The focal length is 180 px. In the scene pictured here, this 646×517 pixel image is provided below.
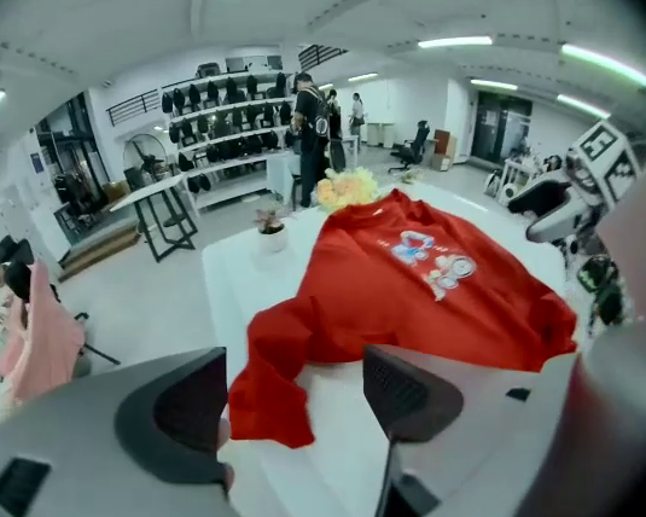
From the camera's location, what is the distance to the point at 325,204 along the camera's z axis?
44.7 cm

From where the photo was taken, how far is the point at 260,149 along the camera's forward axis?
252.5cm

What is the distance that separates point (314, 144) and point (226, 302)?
72.26 inches

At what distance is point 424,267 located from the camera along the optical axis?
0.30 metres

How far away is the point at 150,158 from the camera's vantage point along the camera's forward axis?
1.68 m

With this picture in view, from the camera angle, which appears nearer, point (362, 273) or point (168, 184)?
point (362, 273)

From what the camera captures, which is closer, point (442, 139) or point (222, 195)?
point (222, 195)

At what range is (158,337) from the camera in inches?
38.21

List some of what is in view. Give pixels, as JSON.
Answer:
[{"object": "sleeve cuff", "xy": [269, 402]}]

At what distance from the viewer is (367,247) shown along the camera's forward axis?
1.101 ft

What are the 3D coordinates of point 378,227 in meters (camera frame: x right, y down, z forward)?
(0.118, -0.065, 0.376)

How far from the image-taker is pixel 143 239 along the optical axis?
76.51 inches

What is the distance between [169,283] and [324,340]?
187.1 centimetres

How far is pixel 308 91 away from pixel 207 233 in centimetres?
196.8

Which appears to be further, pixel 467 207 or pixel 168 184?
pixel 168 184

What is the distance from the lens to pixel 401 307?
0.745 feet

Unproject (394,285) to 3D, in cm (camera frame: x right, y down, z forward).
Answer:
(10.2, 3.9, 25.1)

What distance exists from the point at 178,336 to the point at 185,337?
68mm
